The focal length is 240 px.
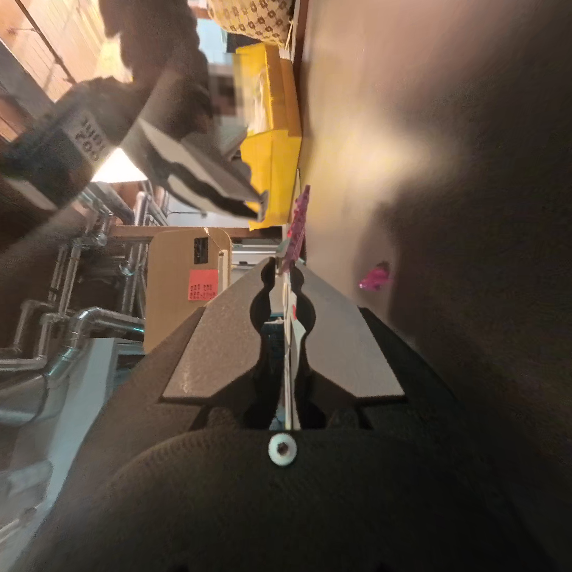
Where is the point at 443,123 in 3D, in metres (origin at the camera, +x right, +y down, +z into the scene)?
(0.056, -0.058, 0.086)

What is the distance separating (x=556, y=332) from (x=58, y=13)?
5092 millimetres

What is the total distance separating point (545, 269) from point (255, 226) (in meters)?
0.608

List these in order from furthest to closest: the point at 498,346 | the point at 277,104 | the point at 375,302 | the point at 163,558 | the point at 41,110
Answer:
the point at 41,110
the point at 277,104
the point at 375,302
the point at 498,346
the point at 163,558

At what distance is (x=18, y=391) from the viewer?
2079 mm

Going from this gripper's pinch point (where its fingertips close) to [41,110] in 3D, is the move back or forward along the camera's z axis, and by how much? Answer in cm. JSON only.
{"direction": "forward", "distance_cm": 188.4}

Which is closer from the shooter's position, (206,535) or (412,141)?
(206,535)

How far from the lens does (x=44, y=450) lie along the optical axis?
236.5 centimetres

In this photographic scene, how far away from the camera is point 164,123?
0.161 metres

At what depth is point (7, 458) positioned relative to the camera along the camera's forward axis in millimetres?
2247

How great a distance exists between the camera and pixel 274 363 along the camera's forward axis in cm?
64.4

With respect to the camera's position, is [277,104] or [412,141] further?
[277,104]

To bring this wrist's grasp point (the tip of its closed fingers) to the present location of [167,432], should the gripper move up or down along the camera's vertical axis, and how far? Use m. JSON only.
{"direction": "down", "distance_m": 0.049}

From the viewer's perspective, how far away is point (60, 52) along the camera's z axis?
2.870 metres

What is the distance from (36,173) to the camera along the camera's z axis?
168mm

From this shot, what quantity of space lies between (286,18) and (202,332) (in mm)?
604

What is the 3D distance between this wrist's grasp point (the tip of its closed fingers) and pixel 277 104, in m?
0.361

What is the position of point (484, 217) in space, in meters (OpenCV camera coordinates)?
(0.057, -0.020, 0.069)

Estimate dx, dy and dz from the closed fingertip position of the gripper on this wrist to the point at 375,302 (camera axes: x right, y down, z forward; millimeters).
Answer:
(51, 24, -15)

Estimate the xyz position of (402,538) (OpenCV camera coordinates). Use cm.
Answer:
(1.9, 4.2, 3.9)

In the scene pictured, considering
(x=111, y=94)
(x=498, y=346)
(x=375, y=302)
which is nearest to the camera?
(x=498, y=346)

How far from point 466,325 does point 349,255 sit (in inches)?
4.29

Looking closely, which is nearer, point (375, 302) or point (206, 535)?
point (206, 535)

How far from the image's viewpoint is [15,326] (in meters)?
2.348

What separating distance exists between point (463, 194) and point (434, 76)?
0.051m

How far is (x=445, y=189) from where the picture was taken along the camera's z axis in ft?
0.279

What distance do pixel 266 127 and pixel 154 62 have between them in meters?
0.267
